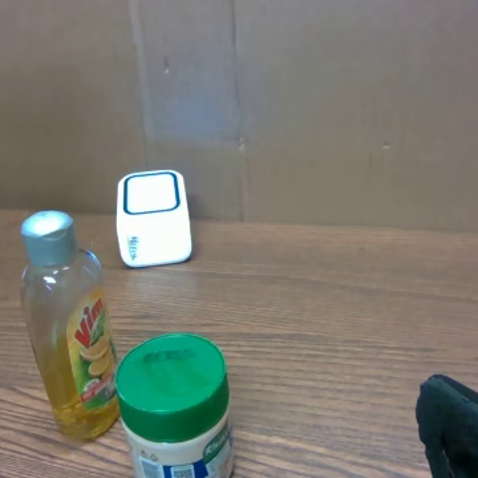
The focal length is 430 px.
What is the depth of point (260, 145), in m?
0.605
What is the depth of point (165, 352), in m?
0.268
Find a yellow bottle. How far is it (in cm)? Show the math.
Position in the image: (64, 304)
Endpoints: (29, 331), (106, 318)
Size in the image = √((106 − 29)² + (331 − 318)²) = 78 px
Physical size ≈ 4.9 cm
Distance from the camera = focal length × physical size / size in the image = 430 × 4.9 / 78 = 27.0 cm
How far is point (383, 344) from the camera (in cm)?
38.1
